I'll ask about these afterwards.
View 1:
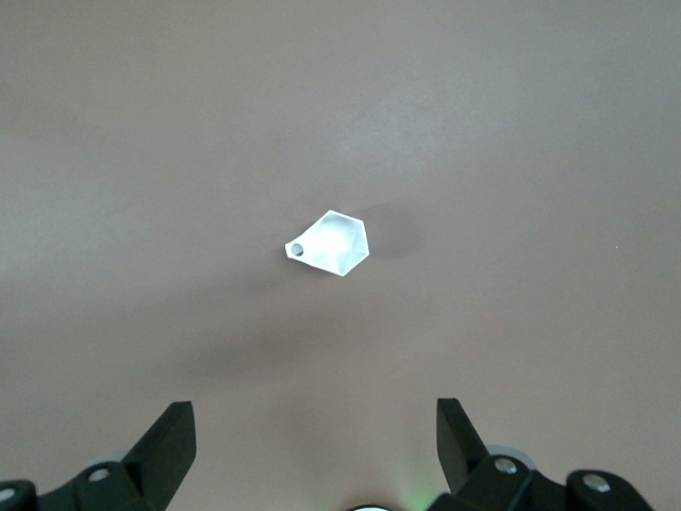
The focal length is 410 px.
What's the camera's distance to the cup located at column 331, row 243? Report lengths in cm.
57.6 cm
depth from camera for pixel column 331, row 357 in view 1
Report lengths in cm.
65.3 cm
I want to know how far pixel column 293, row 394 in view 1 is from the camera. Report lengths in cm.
66.4 cm
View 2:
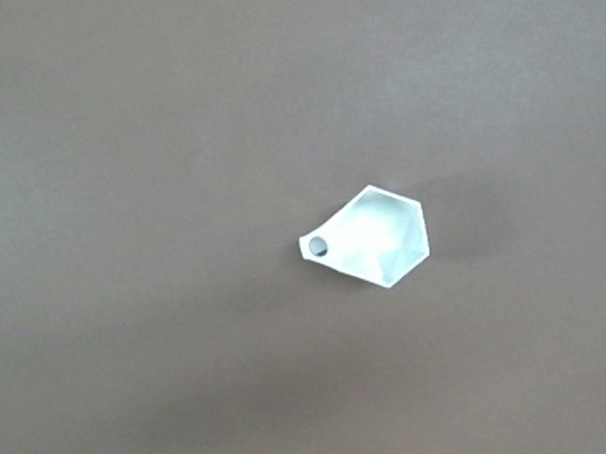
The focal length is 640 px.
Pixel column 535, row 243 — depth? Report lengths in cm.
59.7 cm
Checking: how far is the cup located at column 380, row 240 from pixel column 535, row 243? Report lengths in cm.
15.4 cm
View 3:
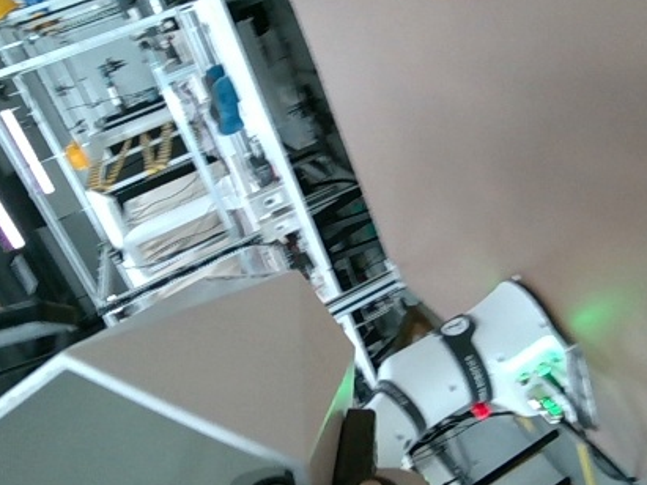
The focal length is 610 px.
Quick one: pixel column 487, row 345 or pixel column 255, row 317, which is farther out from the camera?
pixel column 487, row 345
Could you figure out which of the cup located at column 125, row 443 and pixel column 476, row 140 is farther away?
pixel column 476, row 140
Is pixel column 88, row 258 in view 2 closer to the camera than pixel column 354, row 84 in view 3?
yes
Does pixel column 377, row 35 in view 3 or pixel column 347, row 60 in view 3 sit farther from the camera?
pixel column 347, row 60 in view 3
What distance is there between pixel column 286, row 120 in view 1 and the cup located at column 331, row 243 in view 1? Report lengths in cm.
19.0 cm
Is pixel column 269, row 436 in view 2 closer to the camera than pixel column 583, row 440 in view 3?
yes
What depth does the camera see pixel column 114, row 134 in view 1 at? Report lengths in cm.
60.0 cm
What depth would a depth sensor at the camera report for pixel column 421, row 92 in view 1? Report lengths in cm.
58.5 cm
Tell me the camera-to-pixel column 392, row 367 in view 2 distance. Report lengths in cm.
63.3 cm
